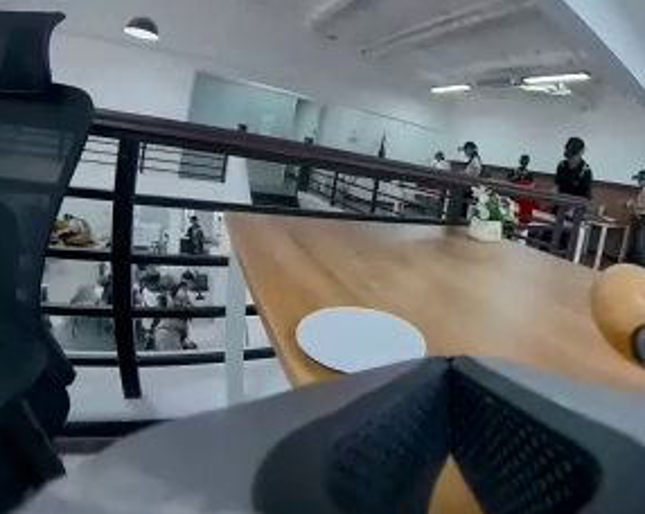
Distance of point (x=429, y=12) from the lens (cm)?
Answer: 388.5 centimetres
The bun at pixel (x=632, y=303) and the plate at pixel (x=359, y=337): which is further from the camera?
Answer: the plate
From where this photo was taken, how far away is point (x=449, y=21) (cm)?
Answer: 365.6 centimetres
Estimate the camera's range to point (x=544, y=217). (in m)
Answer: 2.374 metres
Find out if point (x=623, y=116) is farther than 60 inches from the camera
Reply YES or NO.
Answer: YES
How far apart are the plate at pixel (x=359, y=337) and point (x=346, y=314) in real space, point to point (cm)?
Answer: 5.1 centimetres
